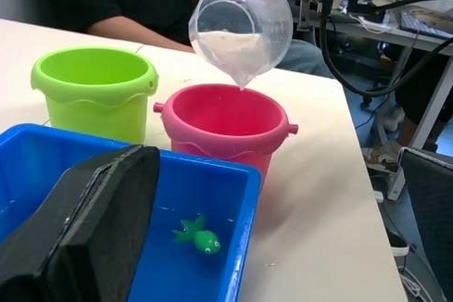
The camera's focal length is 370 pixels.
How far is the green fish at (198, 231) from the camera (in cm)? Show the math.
Physical span ≈ 2.4 cm
Edges: (194, 245), (204, 217)
Span in the image = sqrt((204 - 194)^2 + (245 - 217)^2) = 30 px
Distance = focal length * physical span / span in the image = 370 * 2.4 / 30 = 29.6 cm
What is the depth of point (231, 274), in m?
0.20
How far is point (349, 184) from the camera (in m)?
0.43
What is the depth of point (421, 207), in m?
0.09
